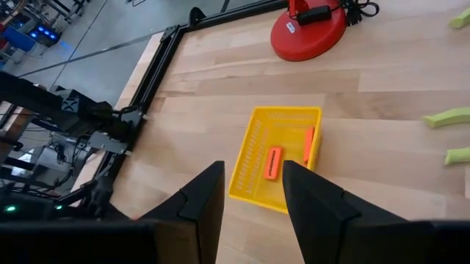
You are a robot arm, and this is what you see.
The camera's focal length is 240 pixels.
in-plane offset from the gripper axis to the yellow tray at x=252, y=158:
right 2.0 centimeters, down 12.6 centimeters
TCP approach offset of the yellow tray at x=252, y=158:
25.8 centimeters
